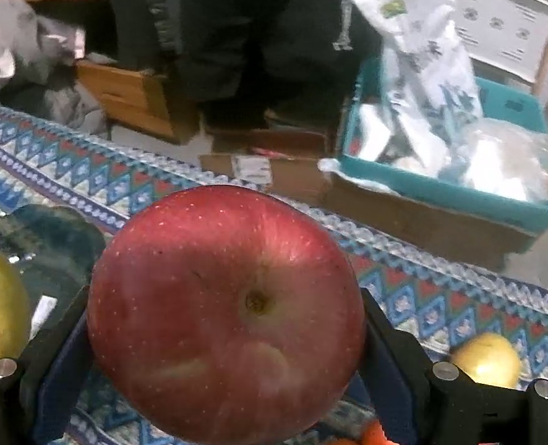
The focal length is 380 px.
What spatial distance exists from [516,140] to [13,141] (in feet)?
2.443

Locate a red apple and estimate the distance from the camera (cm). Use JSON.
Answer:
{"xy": [224, 314], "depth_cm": 7.5}

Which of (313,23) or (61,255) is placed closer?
(61,255)

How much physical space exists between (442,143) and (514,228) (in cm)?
16.5

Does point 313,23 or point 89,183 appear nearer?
point 89,183

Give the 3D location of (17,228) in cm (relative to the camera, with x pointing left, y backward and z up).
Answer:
(31.4, -39.4, -1.2)

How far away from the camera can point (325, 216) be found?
39.7 cm

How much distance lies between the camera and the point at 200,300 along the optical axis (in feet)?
0.248

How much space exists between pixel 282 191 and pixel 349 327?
69.2 cm

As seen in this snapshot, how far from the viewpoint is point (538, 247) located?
81.1 cm

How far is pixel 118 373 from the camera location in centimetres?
7.5

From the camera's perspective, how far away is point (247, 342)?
2.93 inches

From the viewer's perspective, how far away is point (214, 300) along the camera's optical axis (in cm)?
7.6

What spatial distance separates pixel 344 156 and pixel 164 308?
45.1 centimetres

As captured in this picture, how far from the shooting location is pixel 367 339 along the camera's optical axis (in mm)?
95

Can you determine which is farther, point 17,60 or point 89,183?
point 17,60

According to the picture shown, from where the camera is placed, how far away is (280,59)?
619 mm

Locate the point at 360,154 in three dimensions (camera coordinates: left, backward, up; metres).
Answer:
(-0.128, -0.543, 0.098)
